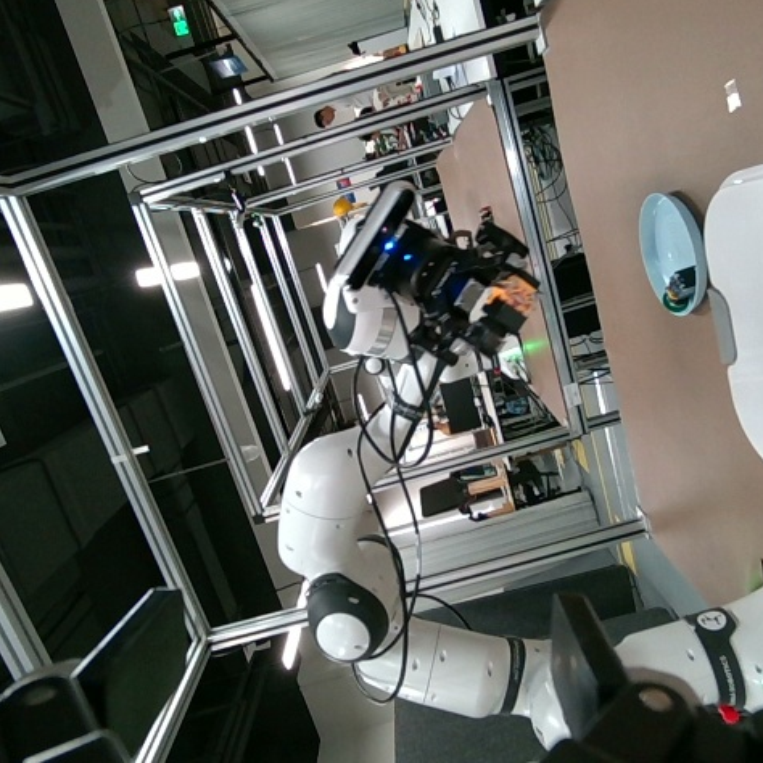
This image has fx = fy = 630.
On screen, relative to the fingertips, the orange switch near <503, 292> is higher.
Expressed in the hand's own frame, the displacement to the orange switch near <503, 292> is 96 mm right, 92 mm up and 424 mm forward.
